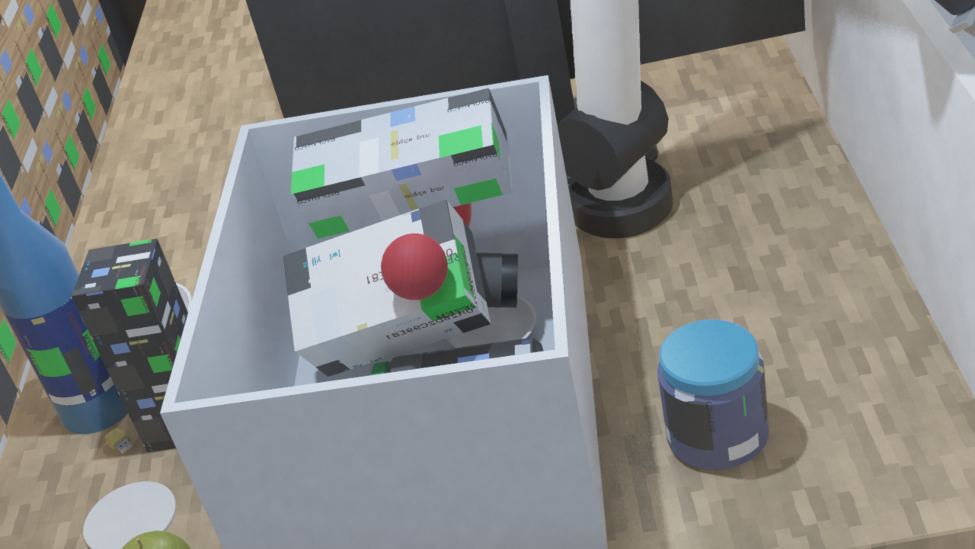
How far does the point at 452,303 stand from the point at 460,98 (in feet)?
0.644

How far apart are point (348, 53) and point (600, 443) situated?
552 mm

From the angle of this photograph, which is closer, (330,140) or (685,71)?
(330,140)

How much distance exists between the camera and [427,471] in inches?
39.54

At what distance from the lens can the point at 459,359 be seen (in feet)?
3.839

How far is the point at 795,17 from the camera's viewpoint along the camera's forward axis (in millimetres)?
1482

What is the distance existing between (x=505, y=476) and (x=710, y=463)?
200 millimetres

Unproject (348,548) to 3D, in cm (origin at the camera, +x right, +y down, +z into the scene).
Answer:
(-11.1, 21.8, 105.8)

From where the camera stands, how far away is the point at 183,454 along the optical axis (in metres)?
0.994

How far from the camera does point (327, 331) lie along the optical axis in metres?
1.162

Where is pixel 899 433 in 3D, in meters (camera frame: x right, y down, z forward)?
(0.345, 0.133, 1.114)

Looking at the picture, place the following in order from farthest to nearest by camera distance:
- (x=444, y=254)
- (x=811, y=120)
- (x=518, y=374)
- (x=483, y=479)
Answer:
(x=811, y=120) → (x=444, y=254) → (x=483, y=479) → (x=518, y=374)

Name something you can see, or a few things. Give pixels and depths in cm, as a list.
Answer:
- jar [713,394]: 106.4 cm
- USB stick [118,440]: 127.7 cm

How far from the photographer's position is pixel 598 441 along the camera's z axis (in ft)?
3.844

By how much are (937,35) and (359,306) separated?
530mm

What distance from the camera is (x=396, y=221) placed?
1184 millimetres

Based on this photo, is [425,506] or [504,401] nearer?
[504,401]

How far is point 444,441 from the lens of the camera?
0.985 m
